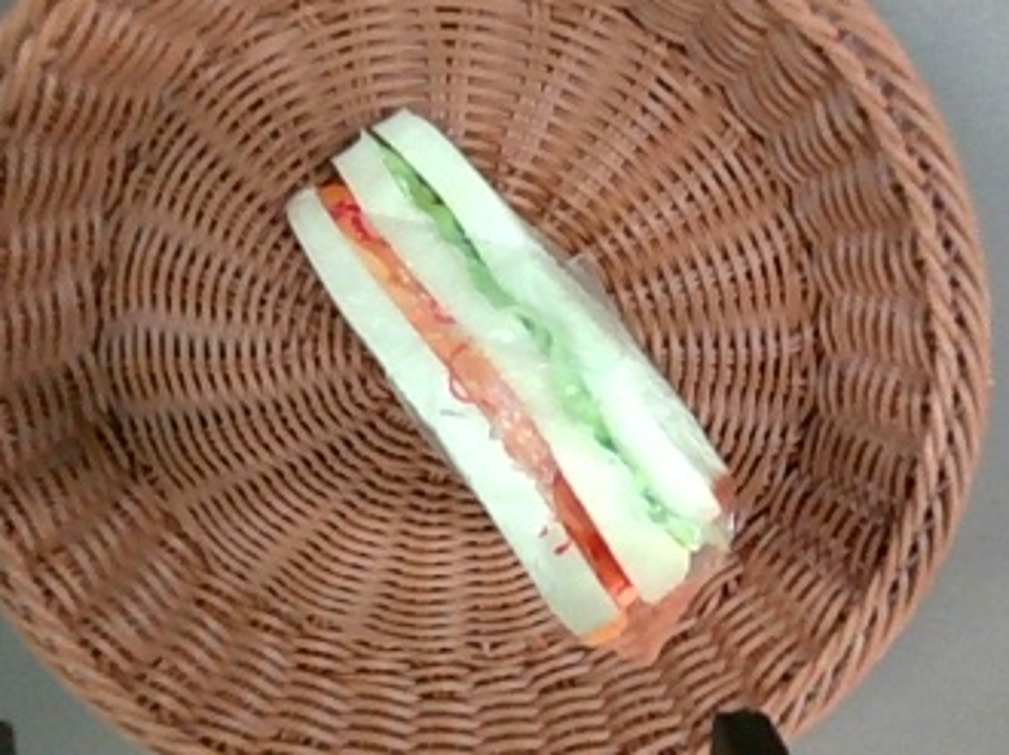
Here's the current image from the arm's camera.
Query: Check whether the width of the sandwich is under 9.3 cm. Answer yes or no.
Result: Yes.
Query: The sandwich — real length? (Unit: cm) A rough figure will do. Leave out the unit.
Result: 15
